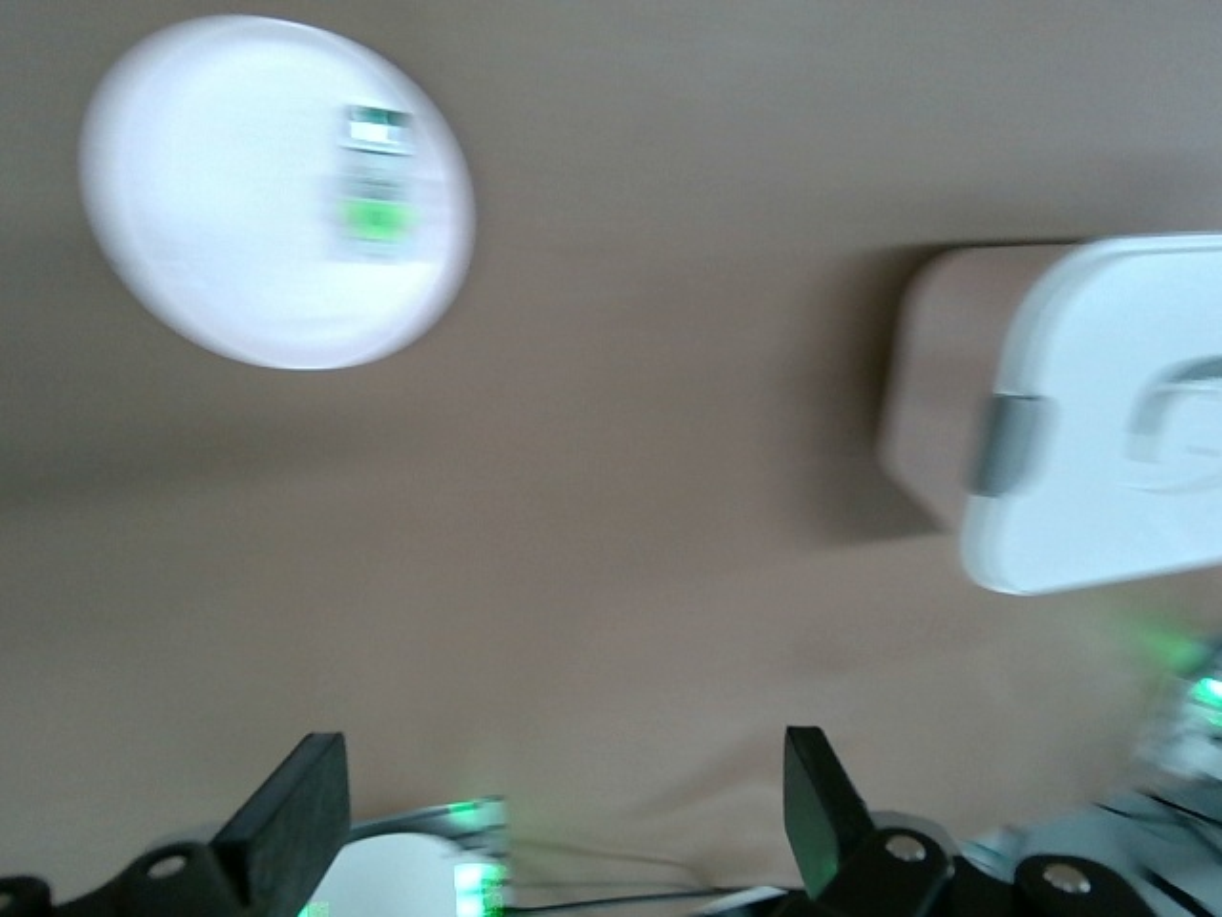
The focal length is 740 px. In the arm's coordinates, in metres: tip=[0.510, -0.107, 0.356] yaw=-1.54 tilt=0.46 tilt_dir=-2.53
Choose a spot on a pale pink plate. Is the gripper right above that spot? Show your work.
Pale pink plate: at (209, 230)
Where the gripper would land: (449, 319)
Error right in the image ≈ -0.127 m
Error up in the image ≈ 0.065 m
Image right, in the arm's axes = (cos(yaw), sin(yaw)) = (cos(-1.54), sin(-1.54)) = (0.031, -1.000)
Image up, in the arm's axes = (-sin(yaw), cos(yaw)) = (1.000, 0.031)
Move = error right × image right + error up × image up = -0.127 × (0.031, -1.000) + 0.065 × (1.000, 0.031) = (0.061, 0.129) m
Target = tip + move = (0.510, -0.107) + (0.061, 0.129) = (0.571, 0.022) m
Distance to move = √(0.061² + 0.129²) = 0.143 m
Lined up (within 0.02 m)? 0.143 ≥ 0.02, so no
